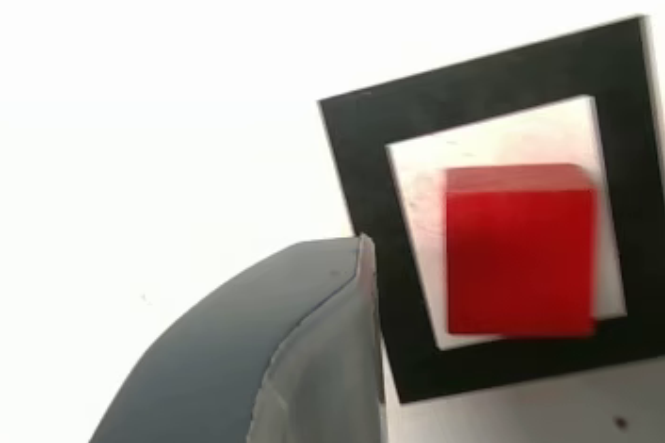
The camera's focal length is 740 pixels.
[request] How wide does the red cube measure?
[reply] 39 millimeters
[request] What depth would a depth sensor at the camera report for the red cube?
[reply] 193 millimeters
